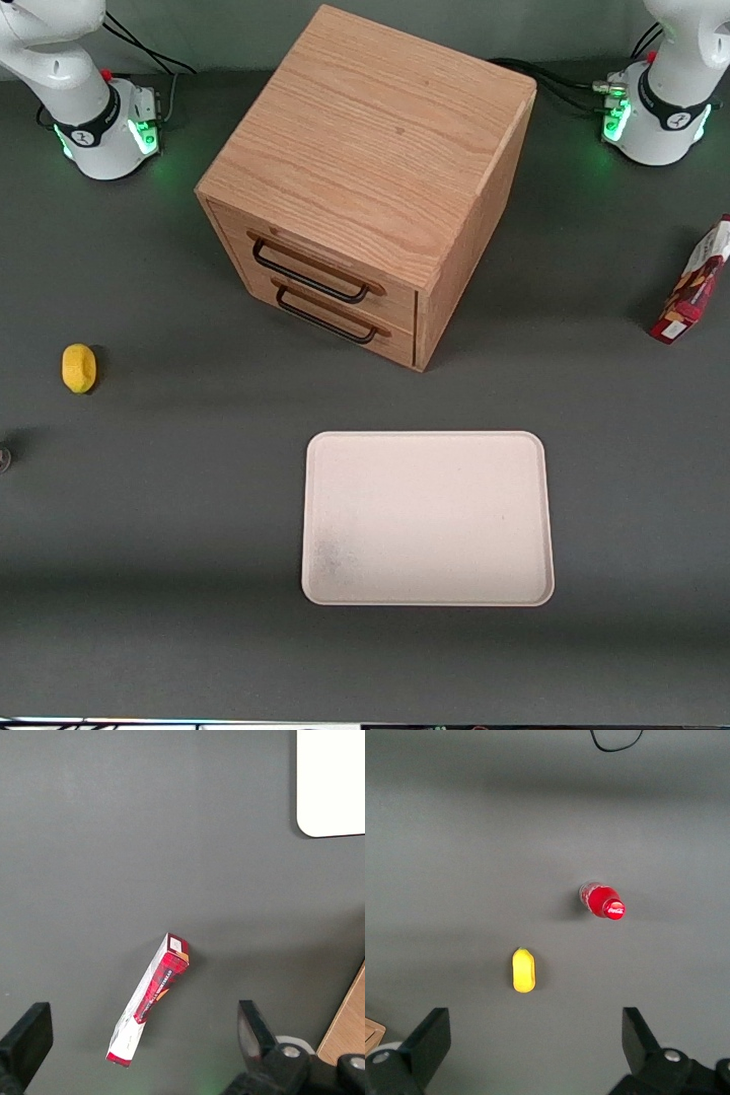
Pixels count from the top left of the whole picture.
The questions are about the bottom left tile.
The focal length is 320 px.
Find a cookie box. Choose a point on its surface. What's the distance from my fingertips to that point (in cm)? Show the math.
Where the fingertips would meet: at (142, 1004), depth ≈ 16.3 cm
Cookie box: at (149, 997), depth ≈ 48.5 cm
Ahead = object depth − fingertip depth = 48.5 − 16.3 = 32.2 cm
Right of the fingertips ≈ -1.2 cm
Down from the fingertips ≈ 9.3 cm
Distance = √(ahead² + right² + down²) = √(32.2² + (-1.2)² + 9.3²) = 33.5 cm
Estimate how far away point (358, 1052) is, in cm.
51.3
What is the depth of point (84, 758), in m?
0.515
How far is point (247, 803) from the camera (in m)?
0.532
